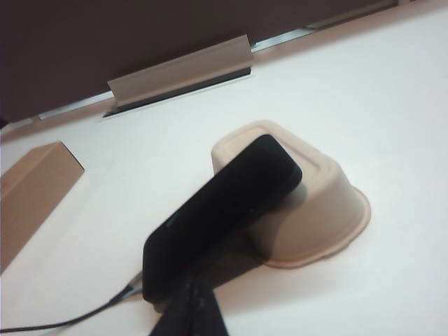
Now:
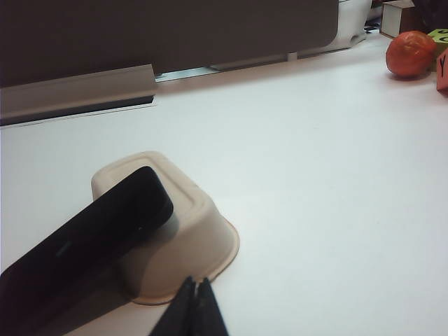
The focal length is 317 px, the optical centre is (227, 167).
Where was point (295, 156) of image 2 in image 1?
[425, 111]
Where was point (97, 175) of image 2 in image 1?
[216, 147]
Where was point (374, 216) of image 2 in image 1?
out of view
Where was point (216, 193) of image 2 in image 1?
[334, 158]
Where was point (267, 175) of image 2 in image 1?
[392, 135]
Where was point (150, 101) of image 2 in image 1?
[249, 73]
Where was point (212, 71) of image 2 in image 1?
[308, 32]
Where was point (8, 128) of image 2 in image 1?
[127, 114]
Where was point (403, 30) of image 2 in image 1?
out of view
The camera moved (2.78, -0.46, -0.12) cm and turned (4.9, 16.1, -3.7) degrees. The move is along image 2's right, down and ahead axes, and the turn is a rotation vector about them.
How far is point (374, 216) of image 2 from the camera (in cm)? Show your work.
In image 1: out of view, so can't triangulate
Depth by eye ≈ 29.9 cm
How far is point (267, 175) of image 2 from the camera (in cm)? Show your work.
In image 1: (392, 135)
Lens distortion: small
Corrected for the turn = (392, 135) rotated by (-4.9, -16.1, 3.7) degrees = (291, 171)
Parallax in x = 291 - 267 = 24 px
Pixels from centre = 291 - 227 = 64 px
Depth = (focal length × move right - pixels from centre × move ahead) / parallax = (317 × 2.78 - 64 × (-0.12)) / 24 = (881.26 - (-7.68)) / 24 = 888.94 / 24 = 37.0 cm
